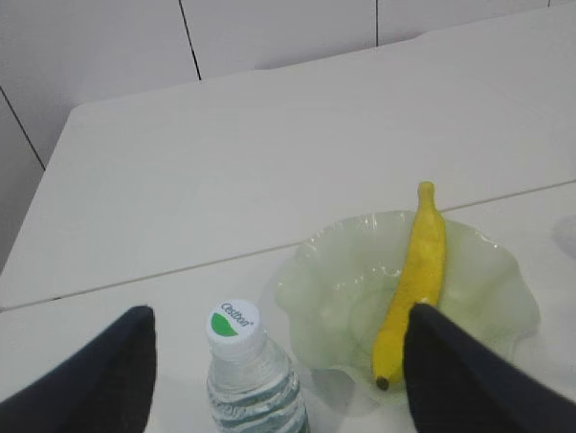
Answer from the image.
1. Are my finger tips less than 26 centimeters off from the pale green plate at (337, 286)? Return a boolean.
false
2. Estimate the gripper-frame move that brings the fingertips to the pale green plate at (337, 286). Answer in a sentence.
Measured from the fingertips in the tool frame, the pale green plate at (337, 286) lies 64 millimeters right, 172 millimeters down and 327 millimeters forward.
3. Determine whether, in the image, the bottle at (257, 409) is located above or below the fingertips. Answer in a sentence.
The bottle at (257, 409) appears below the fingertips in the image.
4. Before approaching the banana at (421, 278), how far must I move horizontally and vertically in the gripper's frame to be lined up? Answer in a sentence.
To line the gripper up with the banana at (421, 278) in its own frame, it should move 138 millimeters right and 143 millimeters down.
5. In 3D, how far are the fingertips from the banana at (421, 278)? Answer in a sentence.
The straight-line distance between the gripper tips and the banana at (421, 278) is 354 millimeters.
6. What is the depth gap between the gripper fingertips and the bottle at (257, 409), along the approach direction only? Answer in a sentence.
Moving straight along its axis, the tool tip reaches the level of the bottle at (257, 409) after 115 millimeters.
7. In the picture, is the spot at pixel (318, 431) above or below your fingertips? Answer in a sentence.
The spot at pixel (318, 431) appears below the fingertips in the picture.
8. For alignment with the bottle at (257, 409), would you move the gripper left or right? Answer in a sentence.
To reach the bottle at (257, 409), the hand has to go left.
